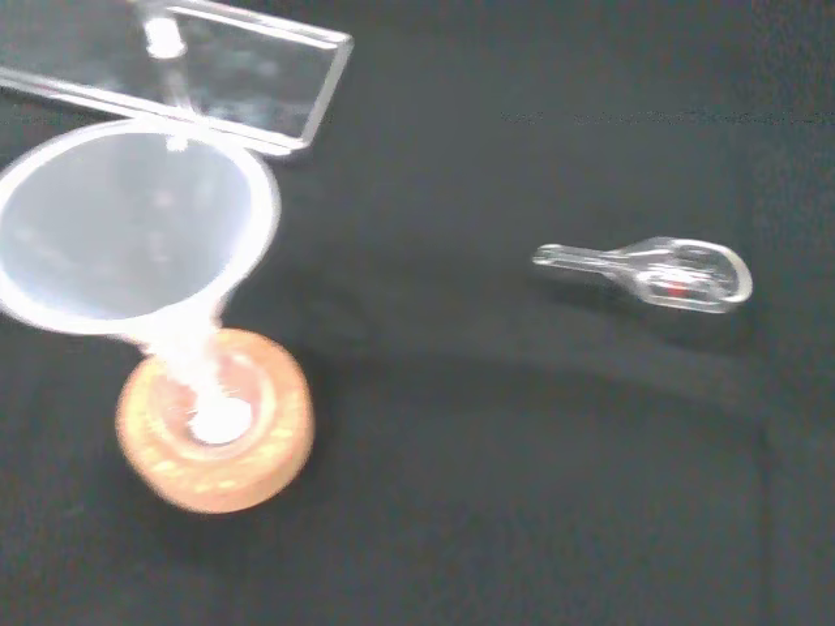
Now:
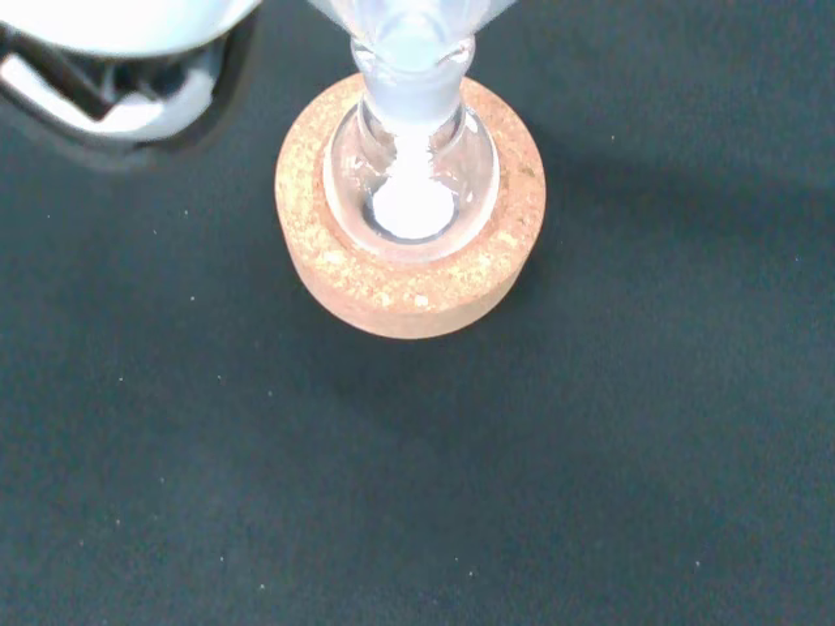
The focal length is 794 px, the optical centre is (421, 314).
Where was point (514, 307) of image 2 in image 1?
[307, 474]
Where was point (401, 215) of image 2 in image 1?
[209, 429]
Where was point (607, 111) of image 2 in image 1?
[358, 328]
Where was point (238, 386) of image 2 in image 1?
[113, 569]
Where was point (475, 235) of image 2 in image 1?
[262, 432]
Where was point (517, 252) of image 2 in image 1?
[291, 438]
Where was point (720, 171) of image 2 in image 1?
[438, 355]
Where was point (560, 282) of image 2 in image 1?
[337, 450]
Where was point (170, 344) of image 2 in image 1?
[62, 548]
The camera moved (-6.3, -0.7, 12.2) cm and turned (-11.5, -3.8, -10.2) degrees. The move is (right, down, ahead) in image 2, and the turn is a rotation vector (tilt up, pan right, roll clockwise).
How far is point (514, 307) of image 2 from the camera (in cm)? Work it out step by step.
In image 1: (307, 474)
Lens distortion: small
Corrected for the turn = (307, 474) rotated by (11.5, 3.8, 10.2) degrees = (350, 295)
Shift in x = 350 - 514 = -164 px
Pixels from centre = 350 - 421 = -71 px
Depth = (focal length · move right - pixels from centre · move ahead) / shift = (794 · (-6.3) - (-71) · 12.2) / (-164) = (-5002.2 - (-866.2)) / (-164) = -4136 / (-164) = 25.2 cm
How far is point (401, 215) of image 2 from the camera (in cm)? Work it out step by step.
In image 1: (209, 429)
Lens distortion: small
Corrected for the turn = (209, 429) rotated by (11.5, 3.8, 10.2) degrees = (263, 235)
Shift in x = 263 - 401 = -138 px
Pixels from centre = 263 - 421 = -158 px
Depth = (focal length · move right - pixels from centre · move ahead) / shift = (794 · (-6.3) - (-158) · 12.2) / (-138) = (-5002.2 - (-1927.6)) / (-138) = -3074.6 / (-138) = 22.3 cm
